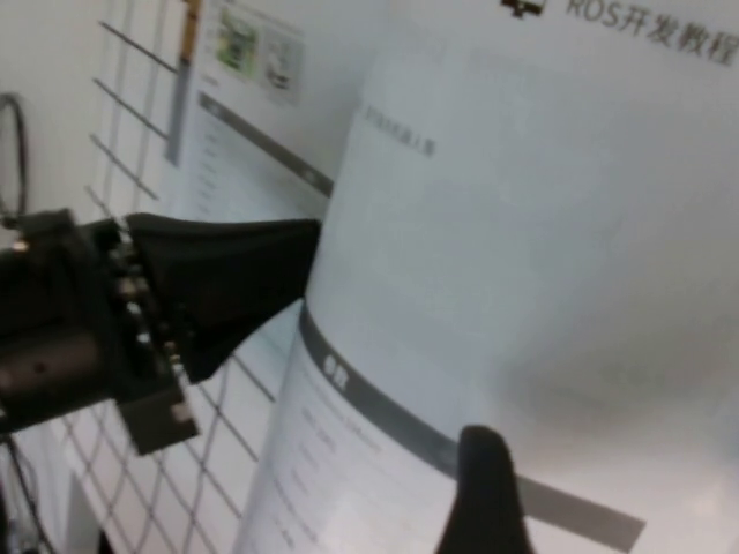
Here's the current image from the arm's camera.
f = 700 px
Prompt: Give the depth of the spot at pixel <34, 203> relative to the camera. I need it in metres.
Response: 0.677 m

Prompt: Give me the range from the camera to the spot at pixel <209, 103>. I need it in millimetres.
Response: 365 mm

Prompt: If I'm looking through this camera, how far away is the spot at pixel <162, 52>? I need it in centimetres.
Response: 44.0 cm

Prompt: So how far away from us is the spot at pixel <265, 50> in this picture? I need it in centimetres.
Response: 30.9 cm

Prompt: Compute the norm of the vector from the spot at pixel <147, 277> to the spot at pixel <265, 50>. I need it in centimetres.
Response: 12.5 cm

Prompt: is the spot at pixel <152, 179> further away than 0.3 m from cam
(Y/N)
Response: Y

